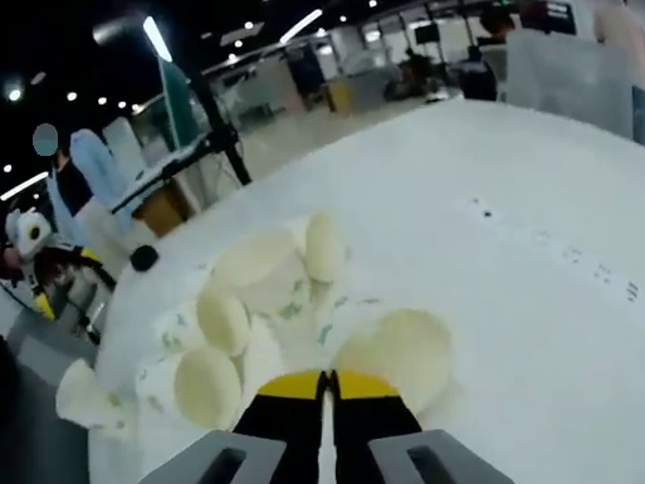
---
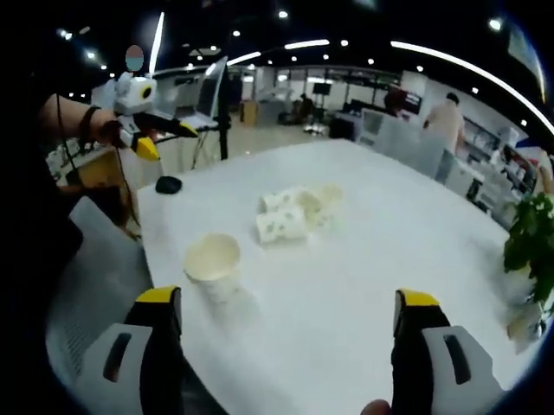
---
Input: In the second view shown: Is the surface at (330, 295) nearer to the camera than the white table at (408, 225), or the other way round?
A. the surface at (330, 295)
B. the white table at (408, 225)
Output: A. the surface at (330, 295)
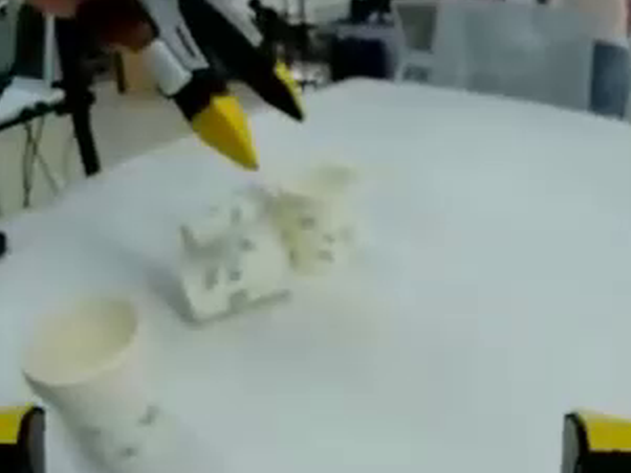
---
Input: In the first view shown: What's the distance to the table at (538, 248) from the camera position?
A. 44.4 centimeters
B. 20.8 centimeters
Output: B. 20.8 centimeters
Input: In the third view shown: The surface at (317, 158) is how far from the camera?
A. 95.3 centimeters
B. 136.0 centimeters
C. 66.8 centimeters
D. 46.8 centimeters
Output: C. 66.8 centimeters
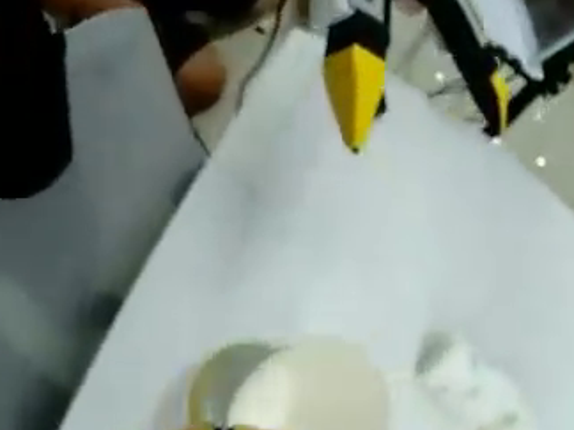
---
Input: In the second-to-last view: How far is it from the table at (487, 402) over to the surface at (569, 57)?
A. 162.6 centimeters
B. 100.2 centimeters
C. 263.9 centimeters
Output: B. 100.2 centimeters
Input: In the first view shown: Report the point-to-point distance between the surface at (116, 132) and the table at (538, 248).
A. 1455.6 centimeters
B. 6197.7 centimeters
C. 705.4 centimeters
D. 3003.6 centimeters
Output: C. 705.4 centimeters
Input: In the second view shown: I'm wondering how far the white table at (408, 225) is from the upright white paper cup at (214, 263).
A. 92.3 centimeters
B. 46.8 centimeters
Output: B. 46.8 centimeters
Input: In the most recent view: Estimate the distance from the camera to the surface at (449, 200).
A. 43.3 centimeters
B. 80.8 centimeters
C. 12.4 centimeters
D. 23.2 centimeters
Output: A. 43.3 centimeters
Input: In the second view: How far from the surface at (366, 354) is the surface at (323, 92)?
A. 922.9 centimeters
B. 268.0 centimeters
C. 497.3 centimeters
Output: C. 497.3 centimeters
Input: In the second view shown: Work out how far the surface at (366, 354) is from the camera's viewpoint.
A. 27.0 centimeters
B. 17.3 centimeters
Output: B. 17.3 centimeters
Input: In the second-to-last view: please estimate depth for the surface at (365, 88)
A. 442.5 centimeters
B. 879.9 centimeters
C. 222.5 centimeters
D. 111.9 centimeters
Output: D. 111.9 centimeters
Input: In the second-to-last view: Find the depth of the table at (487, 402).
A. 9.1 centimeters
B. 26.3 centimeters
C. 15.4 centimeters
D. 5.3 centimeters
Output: B. 26.3 centimeters
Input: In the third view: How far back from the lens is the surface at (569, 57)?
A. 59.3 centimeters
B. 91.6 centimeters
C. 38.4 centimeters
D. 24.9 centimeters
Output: B. 91.6 centimeters
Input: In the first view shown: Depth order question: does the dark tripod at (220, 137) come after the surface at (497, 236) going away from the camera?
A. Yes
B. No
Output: A. Yes
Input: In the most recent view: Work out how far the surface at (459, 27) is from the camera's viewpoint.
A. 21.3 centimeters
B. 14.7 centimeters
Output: A. 21.3 centimeters
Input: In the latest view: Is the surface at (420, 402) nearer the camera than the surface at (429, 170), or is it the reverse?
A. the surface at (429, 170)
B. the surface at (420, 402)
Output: B. the surface at (420, 402)
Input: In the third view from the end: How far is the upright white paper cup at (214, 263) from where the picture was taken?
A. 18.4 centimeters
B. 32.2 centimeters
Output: A. 18.4 centimeters
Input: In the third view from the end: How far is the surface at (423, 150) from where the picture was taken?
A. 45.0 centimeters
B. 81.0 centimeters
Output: B. 81.0 centimeters
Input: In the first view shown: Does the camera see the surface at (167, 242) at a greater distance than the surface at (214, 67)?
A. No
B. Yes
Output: A. No
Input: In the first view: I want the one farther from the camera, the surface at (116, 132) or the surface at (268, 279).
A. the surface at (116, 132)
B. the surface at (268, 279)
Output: A. the surface at (116, 132)
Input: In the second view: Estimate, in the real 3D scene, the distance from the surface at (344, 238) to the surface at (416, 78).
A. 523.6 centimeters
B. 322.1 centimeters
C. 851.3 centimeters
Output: A. 523.6 centimeters
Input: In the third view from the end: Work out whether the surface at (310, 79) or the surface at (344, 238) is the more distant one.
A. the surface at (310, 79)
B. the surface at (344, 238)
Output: A. the surface at (310, 79)
